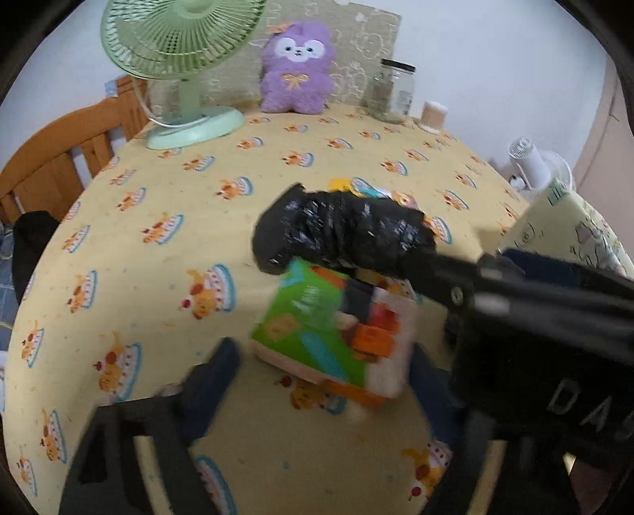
### which is deeper pixel (x=278, y=447) or pixel (x=136, y=271)
Between pixel (x=278, y=447) and pixel (x=136, y=271), the more distant from the lens is pixel (x=136, y=271).

### For this image, is pixel (x=422, y=125) less than 100 cm away from the camera?
Yes

### How far back from the lens is pixel (x=261, y=152)?
From the look of it, pixel (x=261, y=152) is 25.8 cm from the camera.

### What's the camera-distance offset of pixel (x=297, y=238) beyond pixel (x=317, y=451)?
Compared with pixel (x=317, y=451), pixel (x=297, y=238) is farther from the lens by 4.0 cm.

### Find the distance between pixel (x=317, y=413) and the camera.
Pixel (x=317, y=413) has a depth from the camera of 10.3 cm.

### I'd like to know the distance between pixel (x=422, y=125) and pixel (x=261, y=152).
The segment joining pixel (x=422, y=125) and pixel (x=261, y=152) has a length of 39.6 cm.

